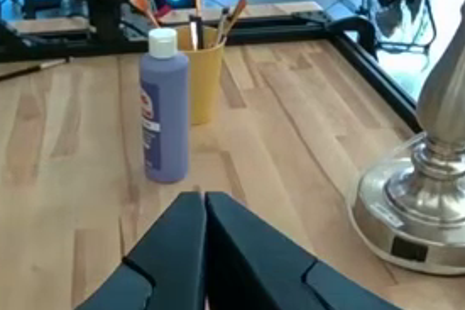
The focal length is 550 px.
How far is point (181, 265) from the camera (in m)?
0.074
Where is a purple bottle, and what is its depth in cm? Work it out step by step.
Pixel: (166, 63)
Edge pixels: (142, 105), (188, 105)
Apparent size = 188 - 142 = 46 px
Actual size: about 4.6 cm
Depth = focal length * actual size / apparent size = 550 * 4.6 / 46 = 55.0 cm
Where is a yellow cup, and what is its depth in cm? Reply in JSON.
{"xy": [207, 60], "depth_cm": 64.2}
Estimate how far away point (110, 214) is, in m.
0.552
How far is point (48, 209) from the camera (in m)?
0.563
